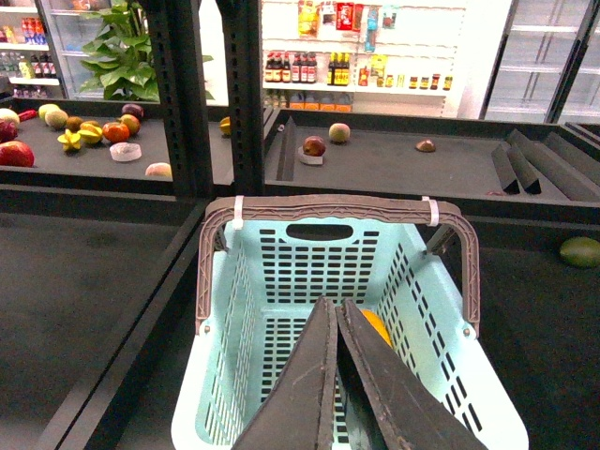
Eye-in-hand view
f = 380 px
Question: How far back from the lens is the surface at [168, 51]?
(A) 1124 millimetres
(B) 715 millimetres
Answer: B

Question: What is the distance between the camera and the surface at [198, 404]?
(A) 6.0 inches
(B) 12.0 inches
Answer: B

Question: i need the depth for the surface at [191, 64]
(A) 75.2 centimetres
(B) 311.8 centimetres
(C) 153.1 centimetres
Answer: A

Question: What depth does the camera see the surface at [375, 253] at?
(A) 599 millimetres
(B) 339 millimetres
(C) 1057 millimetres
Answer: A

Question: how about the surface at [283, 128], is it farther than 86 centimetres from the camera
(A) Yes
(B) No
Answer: A

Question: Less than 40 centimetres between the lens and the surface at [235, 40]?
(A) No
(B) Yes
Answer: A

